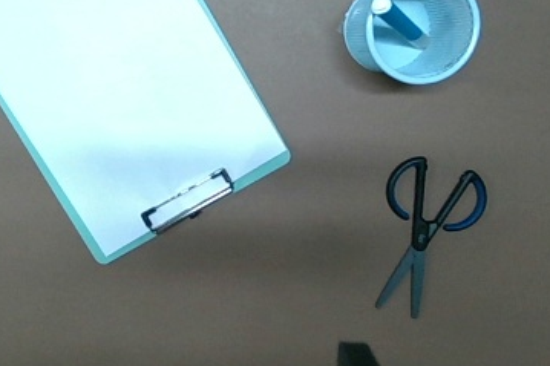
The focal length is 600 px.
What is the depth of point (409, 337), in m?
0.60
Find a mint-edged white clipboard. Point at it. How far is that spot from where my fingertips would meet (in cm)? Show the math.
Where the fingertips would meet: pixel (168, 356), depth ≈ 16.4 cm
Mint-edged white clipboard: pixel (86, 26), depth ≈ 56.6 cm
Ahead = object depth - fingertip depth = 56.6 - 16.4 = 40.2 cm
Right of the fingertips ≈ -10.5 cm
Down from the fingertips ≈ -16.8 cm
Distance = sqrt(ahead^2 + right^2 + down^2) = sqrt(40.2^2 + (-10.5)^2 + (-16.8)^2) = 44.8 cm
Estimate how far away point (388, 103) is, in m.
0.57
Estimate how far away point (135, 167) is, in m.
0.58
